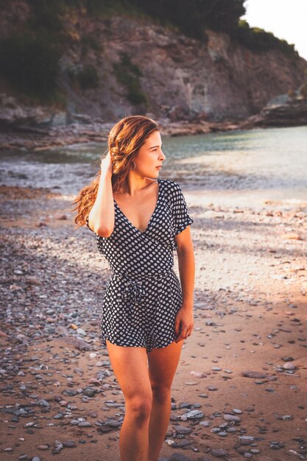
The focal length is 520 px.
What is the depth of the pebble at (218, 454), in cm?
320.7
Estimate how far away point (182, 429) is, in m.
3.533
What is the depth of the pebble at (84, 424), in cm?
353.7
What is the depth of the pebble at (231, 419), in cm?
365.2
